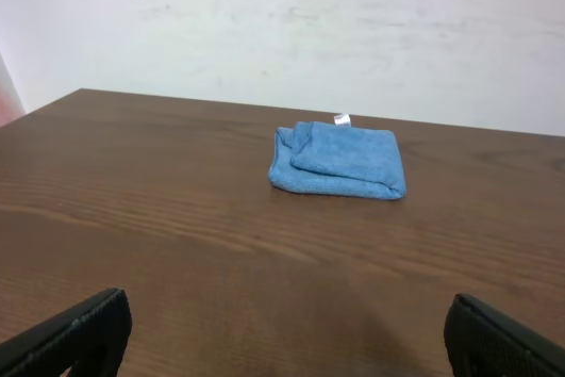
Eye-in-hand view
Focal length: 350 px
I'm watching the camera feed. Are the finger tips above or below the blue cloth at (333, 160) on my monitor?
In the image, the finger tips are below the blue cloth at (333, 160).

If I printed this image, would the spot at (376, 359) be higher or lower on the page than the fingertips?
In the image, the spot at (376, 359) appears lower than the fingertips.

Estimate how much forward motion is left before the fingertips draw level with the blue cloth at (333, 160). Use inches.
Estimated 12.5 in.

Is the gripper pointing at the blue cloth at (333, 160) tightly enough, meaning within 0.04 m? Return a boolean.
false

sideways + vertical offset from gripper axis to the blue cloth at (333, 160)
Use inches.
Go 2.3 in to the right and 3.3 in down.

